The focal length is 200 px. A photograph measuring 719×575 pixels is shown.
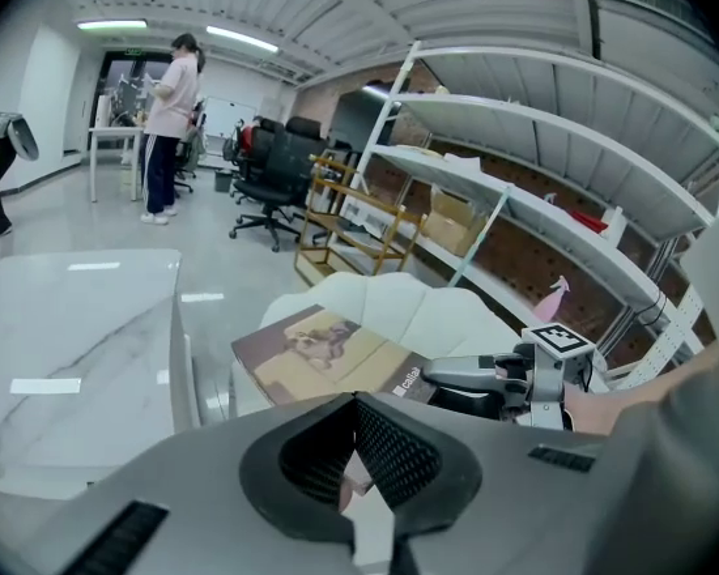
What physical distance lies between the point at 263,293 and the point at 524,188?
1977mm

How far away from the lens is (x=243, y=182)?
4.502 feet

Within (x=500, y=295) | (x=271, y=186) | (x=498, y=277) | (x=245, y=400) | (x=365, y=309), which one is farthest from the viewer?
(x=271, y=186)

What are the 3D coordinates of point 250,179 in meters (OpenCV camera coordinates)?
(-0.982, -0.991, 1.521)

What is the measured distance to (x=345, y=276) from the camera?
28.83 inches

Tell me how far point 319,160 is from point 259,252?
0.827 metres

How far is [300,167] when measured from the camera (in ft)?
5.339

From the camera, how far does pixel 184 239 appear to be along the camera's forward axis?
1179 mm

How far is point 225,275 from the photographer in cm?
106.0

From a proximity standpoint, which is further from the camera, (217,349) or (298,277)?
(298,277)

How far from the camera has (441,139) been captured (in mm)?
1513

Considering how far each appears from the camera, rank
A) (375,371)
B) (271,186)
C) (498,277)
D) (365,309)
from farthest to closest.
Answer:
(271,186), (498,277), (365,309), (375,371)

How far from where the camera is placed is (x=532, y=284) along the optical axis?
1.171 meters

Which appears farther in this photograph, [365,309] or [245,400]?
[365,309]

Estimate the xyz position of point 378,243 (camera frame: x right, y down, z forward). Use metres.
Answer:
(0.108, -0.251, 1.105)

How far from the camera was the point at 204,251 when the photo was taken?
45.77 inches

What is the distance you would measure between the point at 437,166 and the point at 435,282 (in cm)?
87.2

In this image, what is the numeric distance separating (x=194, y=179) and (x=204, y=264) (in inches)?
118.52

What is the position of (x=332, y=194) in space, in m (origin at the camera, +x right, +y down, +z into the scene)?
(-0.321, -1.141, 2.250)

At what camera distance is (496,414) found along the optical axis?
0.154 m

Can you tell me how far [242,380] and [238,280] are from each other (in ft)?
2.761

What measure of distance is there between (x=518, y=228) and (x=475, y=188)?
0.545 meters

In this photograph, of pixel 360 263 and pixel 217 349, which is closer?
pixel 217 349
